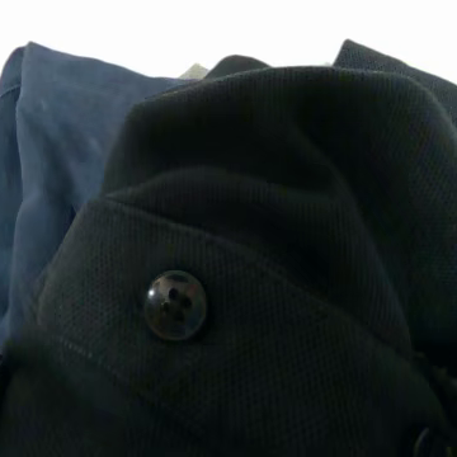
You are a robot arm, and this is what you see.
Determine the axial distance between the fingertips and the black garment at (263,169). In the pointing direction, the distance still to close between the jaws and the black garment at (263,169) is 0.9 centimetres.
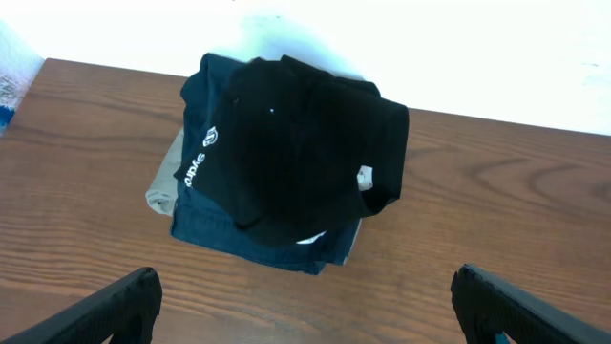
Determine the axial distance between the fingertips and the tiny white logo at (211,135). In the pointing direction, the distance still to close between the jaws and the tiny white logo at (211,135) is 24.8 centimetres.
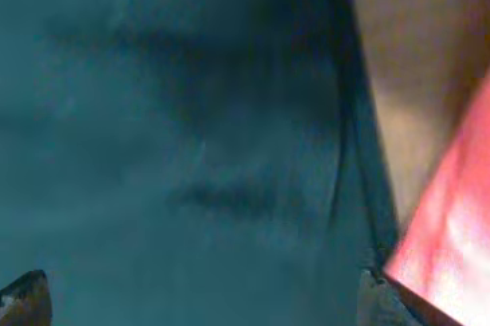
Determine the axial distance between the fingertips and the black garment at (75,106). In the pointing direction, the distance still to close between the jaws and the black garment at (75,106) is 9.8 centimetres.
